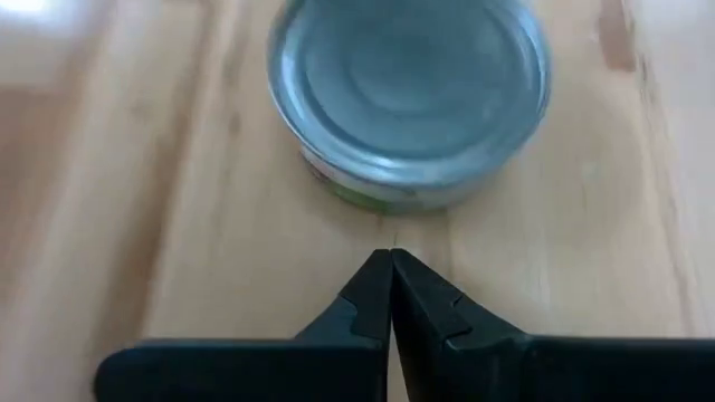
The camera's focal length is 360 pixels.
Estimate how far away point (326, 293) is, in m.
0.119
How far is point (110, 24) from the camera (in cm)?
15.1
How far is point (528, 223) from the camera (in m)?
0.128
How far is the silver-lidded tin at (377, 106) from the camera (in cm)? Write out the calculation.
Actual size ≈ 7.7 cm
Opposite edges: (277, 106), (545, 106)
Apparent size = 545 − 277 = 268 px
Depth = focal length × actual size ÷ apparent size = 360 × 7.7 ÷ 268 = 10.3 cm
